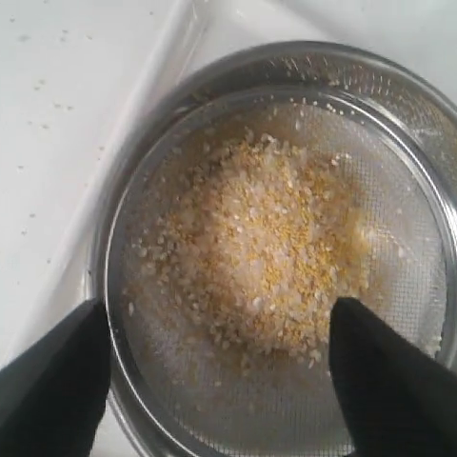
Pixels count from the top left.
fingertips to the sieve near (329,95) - 17 centimeters
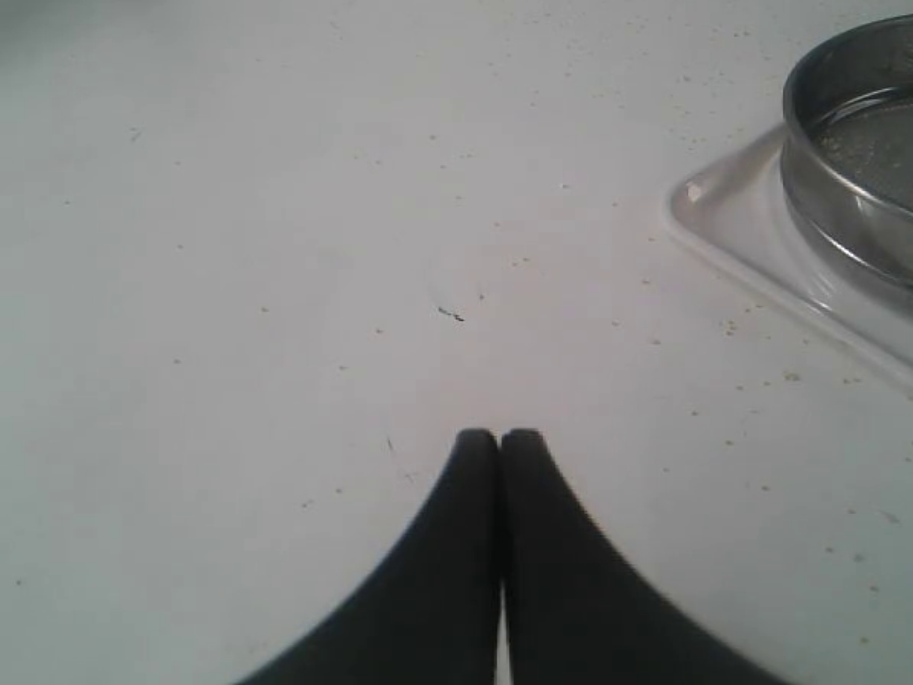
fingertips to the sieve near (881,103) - 38 centimeters
